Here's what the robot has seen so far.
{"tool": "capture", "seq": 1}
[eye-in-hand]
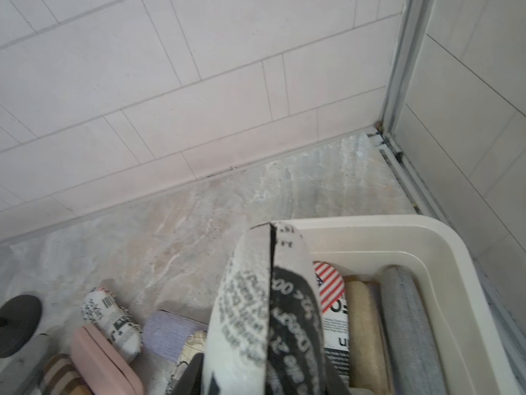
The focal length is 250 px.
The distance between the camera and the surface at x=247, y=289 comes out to 67 mm.
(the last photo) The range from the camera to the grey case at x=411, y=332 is 254 mm.
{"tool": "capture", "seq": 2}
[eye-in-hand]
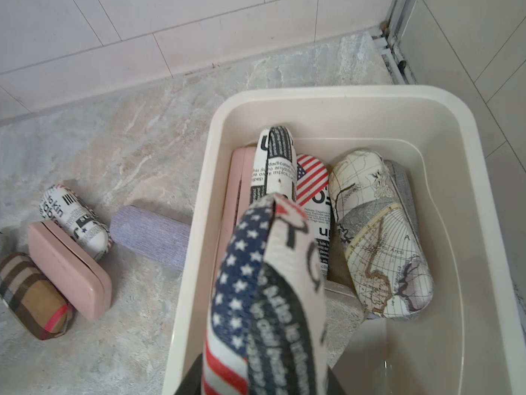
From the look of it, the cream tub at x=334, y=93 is 256 mm from the camera.
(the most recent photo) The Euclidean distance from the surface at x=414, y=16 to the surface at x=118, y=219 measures 605 mm.
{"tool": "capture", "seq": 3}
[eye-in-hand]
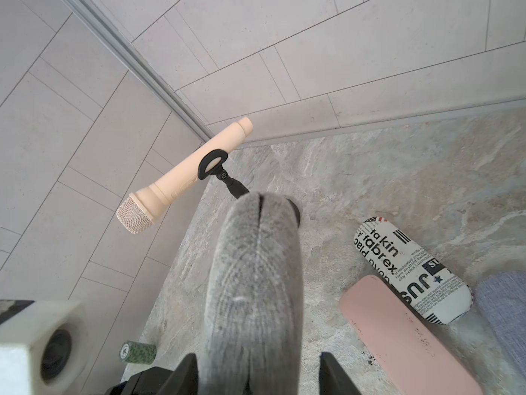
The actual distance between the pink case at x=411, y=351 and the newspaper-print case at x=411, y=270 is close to 90 mm.
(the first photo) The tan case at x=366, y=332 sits 285 mm from the camera.
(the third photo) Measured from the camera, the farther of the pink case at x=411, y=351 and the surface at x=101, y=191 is the surface at x=101, y=191.
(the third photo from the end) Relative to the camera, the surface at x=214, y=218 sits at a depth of 548 mm.
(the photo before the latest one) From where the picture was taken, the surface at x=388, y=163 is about 287 mm away.
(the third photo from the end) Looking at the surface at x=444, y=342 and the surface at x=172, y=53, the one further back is the surface at x=172, y=53.
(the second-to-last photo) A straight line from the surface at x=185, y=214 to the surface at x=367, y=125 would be 298 mm long.
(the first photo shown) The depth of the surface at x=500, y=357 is 194 mm.
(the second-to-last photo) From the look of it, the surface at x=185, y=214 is 419 mm from the camera.
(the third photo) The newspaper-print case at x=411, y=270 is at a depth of 325 mm.
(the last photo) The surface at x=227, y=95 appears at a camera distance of 624 mm.
